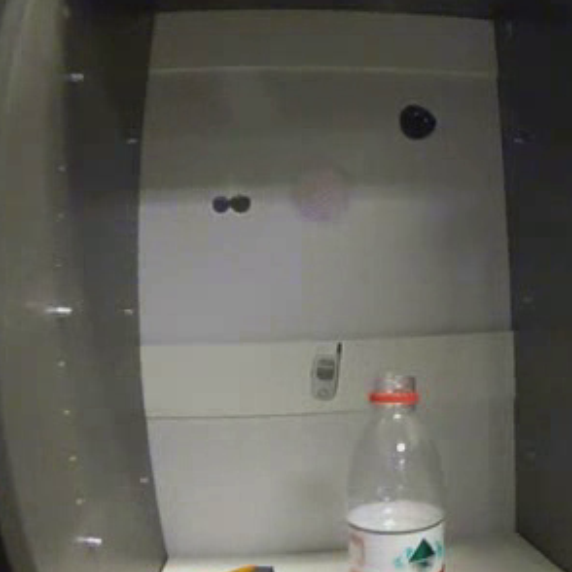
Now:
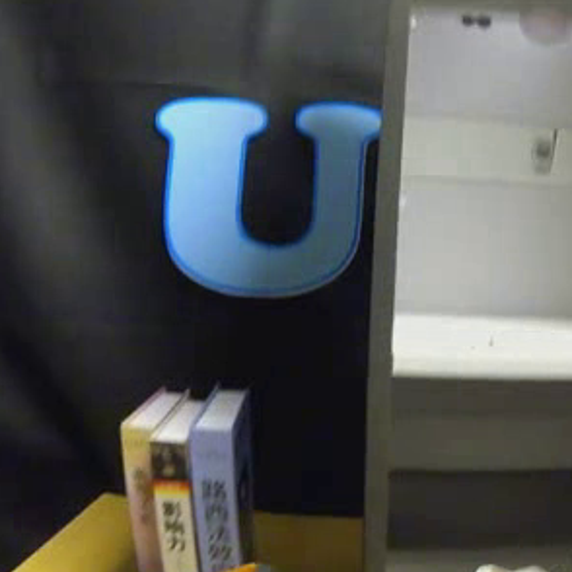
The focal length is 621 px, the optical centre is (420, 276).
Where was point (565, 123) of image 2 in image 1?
[351, 330]
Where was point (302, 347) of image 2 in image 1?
hidden
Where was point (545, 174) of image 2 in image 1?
[329, 399]
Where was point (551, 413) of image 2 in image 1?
out of view
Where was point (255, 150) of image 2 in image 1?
hidden
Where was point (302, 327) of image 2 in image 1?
hidden
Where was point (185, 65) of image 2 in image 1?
out of view
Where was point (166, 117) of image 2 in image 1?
out of view
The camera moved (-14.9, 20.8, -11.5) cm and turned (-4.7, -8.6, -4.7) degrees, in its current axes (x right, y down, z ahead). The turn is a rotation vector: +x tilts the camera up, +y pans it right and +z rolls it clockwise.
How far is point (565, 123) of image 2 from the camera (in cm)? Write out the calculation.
Match in image 1: (351, 330)
Lens distortion: too large to triangulate
Depth ≈ 69.2 cm
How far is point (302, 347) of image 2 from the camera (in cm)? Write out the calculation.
Match in image 1: hidden, so can't triangulate
Depth ≈ 81.8 cm
